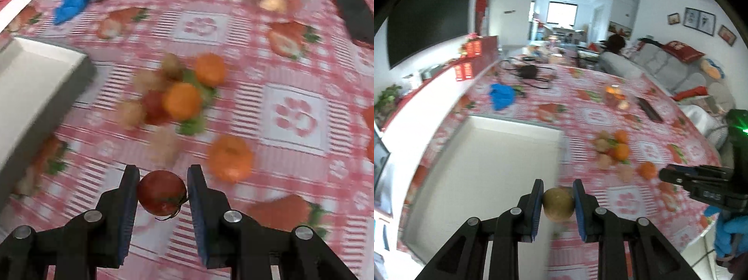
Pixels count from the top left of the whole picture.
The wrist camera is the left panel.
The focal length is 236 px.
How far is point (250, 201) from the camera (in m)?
0.174
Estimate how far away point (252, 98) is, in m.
0.228
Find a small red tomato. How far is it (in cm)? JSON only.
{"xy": [162, 192], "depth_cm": 10.5}
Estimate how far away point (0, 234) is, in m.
0.188
